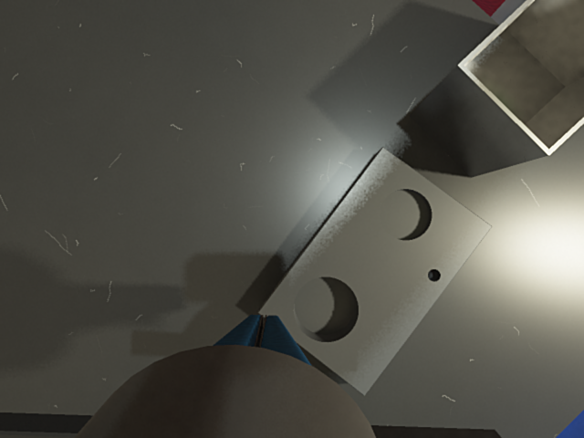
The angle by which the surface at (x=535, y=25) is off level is 90°.
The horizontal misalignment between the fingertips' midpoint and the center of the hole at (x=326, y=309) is 32 millimeters.
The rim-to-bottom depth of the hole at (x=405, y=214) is 5 millimeters.
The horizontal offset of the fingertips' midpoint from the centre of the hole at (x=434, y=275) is 98 millimeters.
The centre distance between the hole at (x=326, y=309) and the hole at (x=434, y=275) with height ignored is 67 millimeters.
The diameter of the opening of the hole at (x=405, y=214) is 31 millimeters.
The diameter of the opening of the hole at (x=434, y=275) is 7 millimeters.
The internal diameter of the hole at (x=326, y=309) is 39 millimeters.
